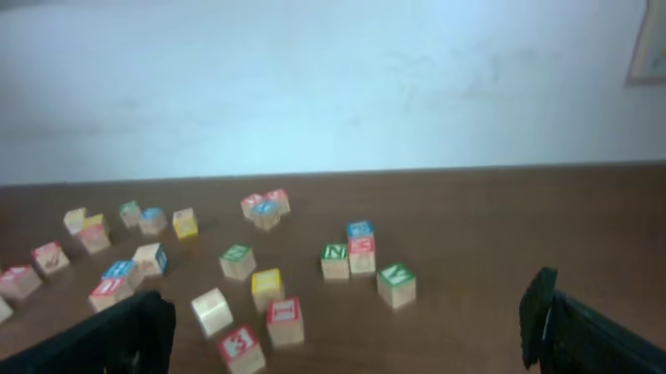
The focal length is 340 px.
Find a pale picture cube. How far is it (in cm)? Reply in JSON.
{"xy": [211, 310], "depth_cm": 34.6}
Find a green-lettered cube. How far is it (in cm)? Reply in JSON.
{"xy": [334, 254], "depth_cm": 40.0}
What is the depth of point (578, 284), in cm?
35.3
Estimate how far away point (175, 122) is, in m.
0.678
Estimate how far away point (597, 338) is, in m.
0.068
